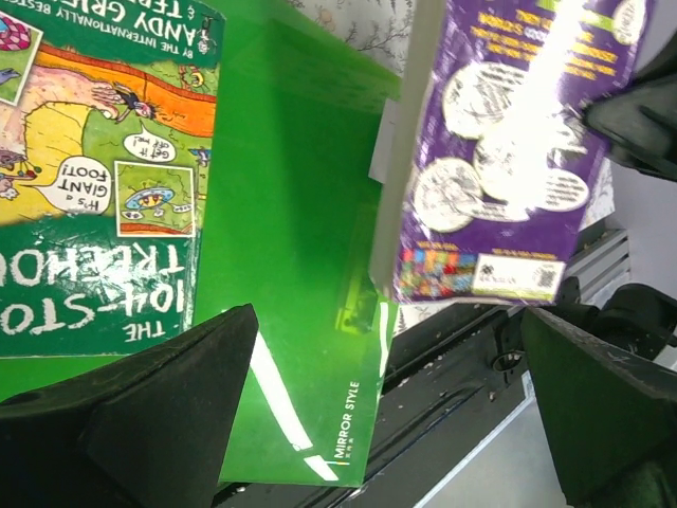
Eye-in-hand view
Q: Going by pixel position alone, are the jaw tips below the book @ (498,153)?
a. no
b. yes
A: b
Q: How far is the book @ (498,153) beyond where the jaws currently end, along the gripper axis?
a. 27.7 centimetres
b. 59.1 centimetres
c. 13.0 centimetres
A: c
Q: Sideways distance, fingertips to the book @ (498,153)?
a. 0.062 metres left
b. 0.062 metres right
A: b
